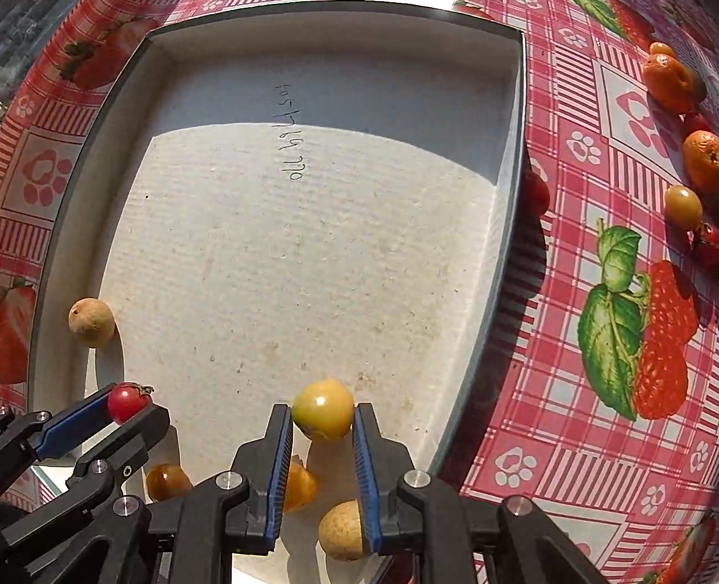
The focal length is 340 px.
the red tomato at x=535, y=194 depth (from camera): 11.2 cm
the yellow tomato at x=323, y=410 depth (from camera): 10.4 cm
the strawberry tablecloth at x=607, y=339 depth (from camera): 11.6 cm
